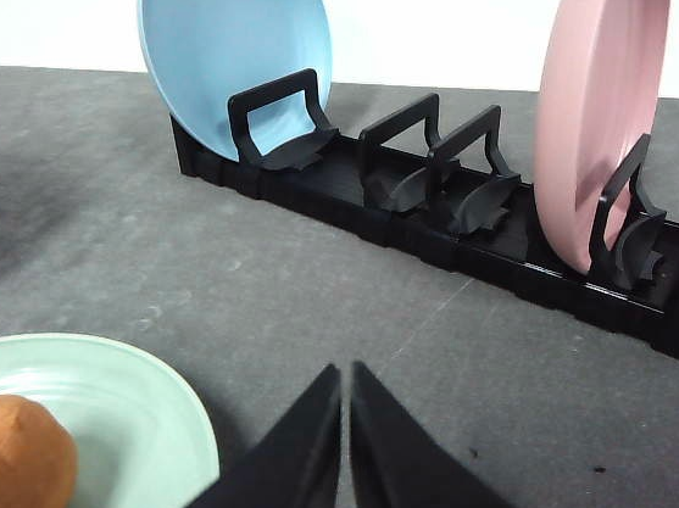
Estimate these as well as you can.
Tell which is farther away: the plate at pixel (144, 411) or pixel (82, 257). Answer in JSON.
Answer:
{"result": "pixel (82, 257)"}
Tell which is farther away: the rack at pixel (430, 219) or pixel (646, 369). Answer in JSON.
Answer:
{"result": "rack at pixel (430, 219)"}
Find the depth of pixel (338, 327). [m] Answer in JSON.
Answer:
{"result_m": 0.319}
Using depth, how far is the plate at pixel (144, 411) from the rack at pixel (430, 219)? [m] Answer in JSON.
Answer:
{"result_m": 0.208}
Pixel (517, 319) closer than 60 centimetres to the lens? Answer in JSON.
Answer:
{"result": true}
